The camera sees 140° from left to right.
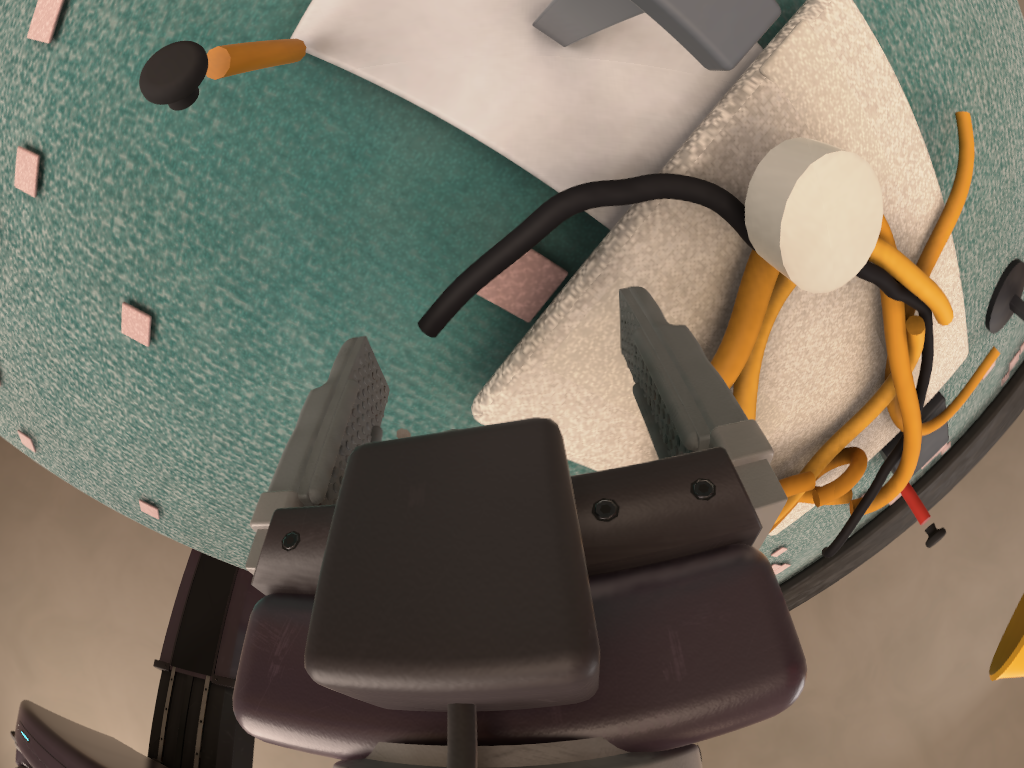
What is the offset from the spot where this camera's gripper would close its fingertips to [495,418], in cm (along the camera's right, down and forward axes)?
(-0.3, 3.4, 6.1)

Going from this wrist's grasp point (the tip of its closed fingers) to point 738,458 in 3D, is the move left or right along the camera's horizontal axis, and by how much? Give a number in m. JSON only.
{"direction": "right", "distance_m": 0.054}

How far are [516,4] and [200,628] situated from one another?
89.3cm

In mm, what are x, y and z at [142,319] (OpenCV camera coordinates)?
(-228, -40, 185)

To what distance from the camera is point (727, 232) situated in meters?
0.160

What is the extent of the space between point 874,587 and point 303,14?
264.7cm

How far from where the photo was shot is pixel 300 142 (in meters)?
0.151

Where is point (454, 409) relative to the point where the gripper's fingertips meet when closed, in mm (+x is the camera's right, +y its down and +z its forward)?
(-30, 32, 103)

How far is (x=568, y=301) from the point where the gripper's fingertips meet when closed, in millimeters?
44

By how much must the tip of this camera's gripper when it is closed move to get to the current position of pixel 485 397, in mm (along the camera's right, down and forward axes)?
(-7, 23, 57)

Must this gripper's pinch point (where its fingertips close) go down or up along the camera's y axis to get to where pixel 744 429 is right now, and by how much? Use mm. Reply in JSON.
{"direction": "down", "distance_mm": 26}

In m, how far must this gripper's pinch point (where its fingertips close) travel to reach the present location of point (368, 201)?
0.093

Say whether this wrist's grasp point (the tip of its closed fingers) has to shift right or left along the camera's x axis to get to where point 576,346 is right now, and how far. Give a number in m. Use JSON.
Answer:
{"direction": "right", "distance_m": 0.036}

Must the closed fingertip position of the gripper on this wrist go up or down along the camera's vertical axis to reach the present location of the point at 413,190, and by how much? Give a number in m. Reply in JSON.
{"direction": "up", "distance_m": 0.072}

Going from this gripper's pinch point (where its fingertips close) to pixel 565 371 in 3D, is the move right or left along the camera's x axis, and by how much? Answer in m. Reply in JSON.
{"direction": "right", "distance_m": 0.032}

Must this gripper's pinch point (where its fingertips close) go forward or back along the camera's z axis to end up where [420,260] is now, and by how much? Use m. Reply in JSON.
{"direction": "forward", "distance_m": 0.039}

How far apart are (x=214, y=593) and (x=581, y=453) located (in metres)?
0.753

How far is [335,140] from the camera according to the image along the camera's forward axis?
0.503 ft

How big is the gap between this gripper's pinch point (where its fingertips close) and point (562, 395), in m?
0.067

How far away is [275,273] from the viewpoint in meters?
0.190
